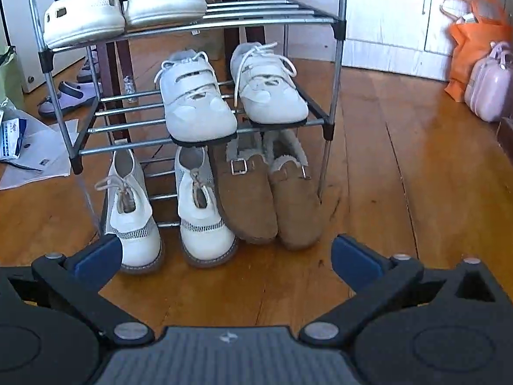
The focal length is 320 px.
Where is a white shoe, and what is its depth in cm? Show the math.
Position in the image: (262, 74)
Edge pixels: (234, 87), (292, 80)
Apparent size = √((292 - 234)² + (87 - 80)²) = 58 px
Actual size ≈ 10.4 cm
Depth = focal length × actual size / apparent size = 320 × 10.4 / 58 = 57.4 cm
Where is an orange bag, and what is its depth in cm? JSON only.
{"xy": [472, 36], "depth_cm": 91.3}
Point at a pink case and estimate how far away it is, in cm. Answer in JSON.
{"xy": [494, 75], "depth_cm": 81.6}
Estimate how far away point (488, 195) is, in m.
0.615
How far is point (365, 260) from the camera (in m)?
0.092
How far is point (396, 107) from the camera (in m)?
1.012
